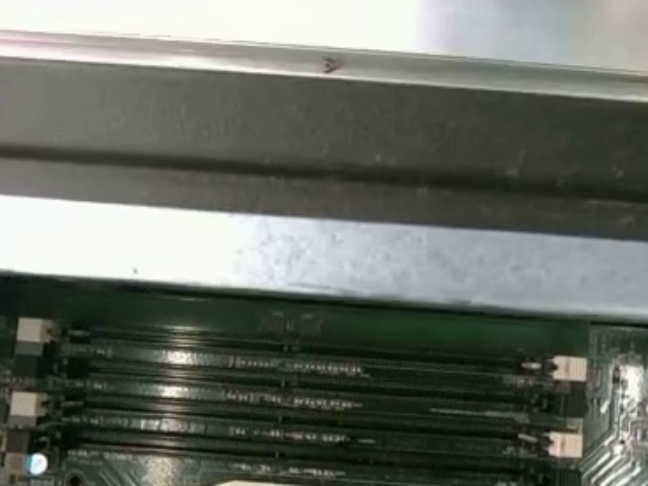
**Question:** camera to pixel (39,386) distance pls
**Answer:** 20.3 centimetres

**Question:** Compared with pixel (572,387), is pixel (641,59) closer to the camera? Answer yes or no.
**Answer:** no

**Question:** Estimate how far from the lens pixel (293,426) is.
**Answer:** 20.2 centimetres

**Question:** From where this photo was taken, how far away is pixel (62,483)?
**Answer:** 20.5 centimetres

**Question:** What is the direct line distance between pixel (293,426) and pixel (62,483)?
**Answer:** 7.0 centimetres

**Question:** Looking at this photo, what's the depth of pixel (336,382)?
**Answer:** 20.3 centimetres

